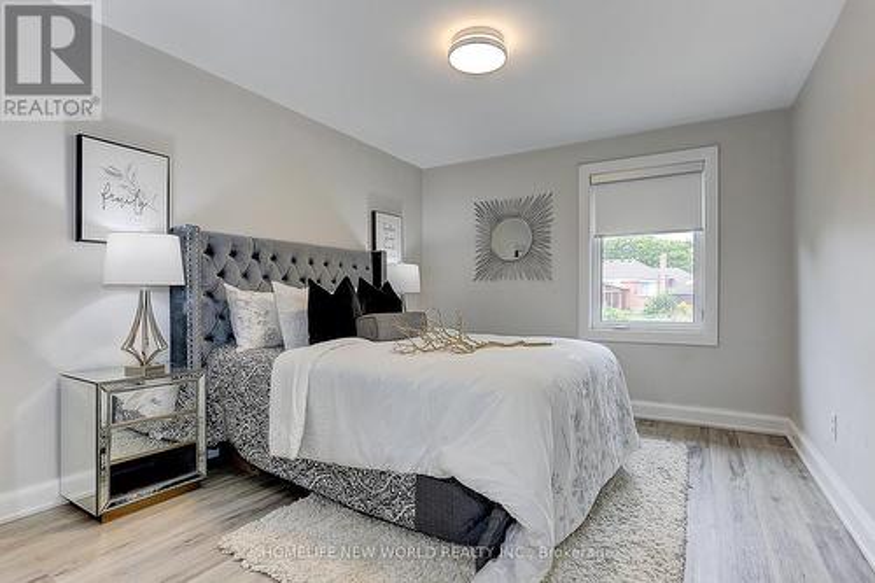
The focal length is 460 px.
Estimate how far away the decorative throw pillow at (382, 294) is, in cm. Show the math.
Edge pixels: (357, 296), (400, 297)
True size: about 29.9 cm
Size in pixels = sqrt((400 - 357)^2 + (297 - 296)^2) = 43 px
Distance from the camera = focal length * true size / size in pixels = 460 * 29.9 / 43 = 319.9 cm
